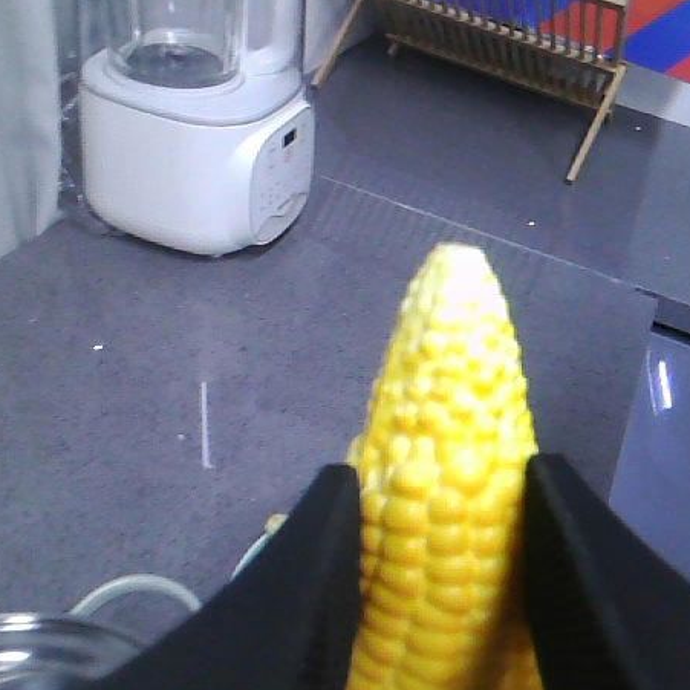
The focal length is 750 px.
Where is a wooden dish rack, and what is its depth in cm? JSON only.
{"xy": [566, 60], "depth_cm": 111.9}
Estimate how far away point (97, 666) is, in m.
0.403
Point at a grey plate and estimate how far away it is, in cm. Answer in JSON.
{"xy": [25, 658], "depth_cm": 39.7}
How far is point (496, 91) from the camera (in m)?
1.189
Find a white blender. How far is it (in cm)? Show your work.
Location: (196, 107)
Edge pixels: (81, 120), (312, 120)
Size in the image = 312 − 81 = 231 px
Actual size ≈ 22.0 cm
Depth = focal length × actual size / size in the image = 750 × 22.0 / 231 = 71.4 cm
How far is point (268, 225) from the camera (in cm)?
71.7
